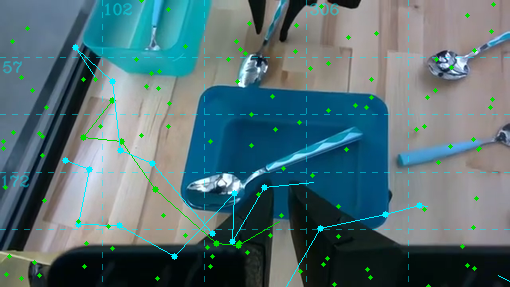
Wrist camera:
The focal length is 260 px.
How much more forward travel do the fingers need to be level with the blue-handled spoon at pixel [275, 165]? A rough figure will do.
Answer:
Roughly 15 cm
